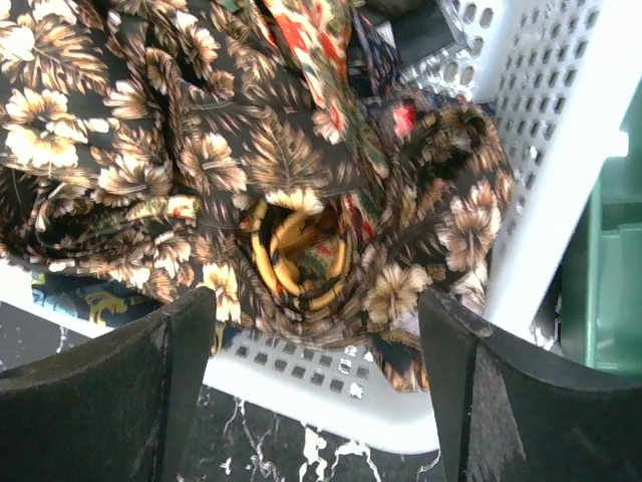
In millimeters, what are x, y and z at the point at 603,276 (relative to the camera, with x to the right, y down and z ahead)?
(171, 22, 254)

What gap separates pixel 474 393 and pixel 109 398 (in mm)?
71

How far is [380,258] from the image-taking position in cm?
16.7

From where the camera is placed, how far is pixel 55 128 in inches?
6.46

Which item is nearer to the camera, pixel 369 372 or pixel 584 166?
pixel 584 166

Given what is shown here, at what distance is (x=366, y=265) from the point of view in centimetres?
16.9

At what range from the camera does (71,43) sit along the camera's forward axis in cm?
15.1

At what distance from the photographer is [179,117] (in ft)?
0.519

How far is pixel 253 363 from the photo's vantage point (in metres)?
0.223

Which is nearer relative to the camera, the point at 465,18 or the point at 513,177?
the point at 513,177

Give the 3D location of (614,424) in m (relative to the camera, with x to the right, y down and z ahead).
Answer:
(0.033, 0.021, 0.047)

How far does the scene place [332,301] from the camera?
170 millimetres

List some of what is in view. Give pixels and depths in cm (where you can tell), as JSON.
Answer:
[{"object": "ties", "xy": [213, 161]}, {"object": "basket", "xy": [554, 151], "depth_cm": 16.0}]

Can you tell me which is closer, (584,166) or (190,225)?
(584,166)

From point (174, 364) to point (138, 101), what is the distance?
10.5 cm

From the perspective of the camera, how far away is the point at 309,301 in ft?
0.562

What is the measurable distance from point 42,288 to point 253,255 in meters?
0.131

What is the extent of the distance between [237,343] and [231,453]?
0.187 m
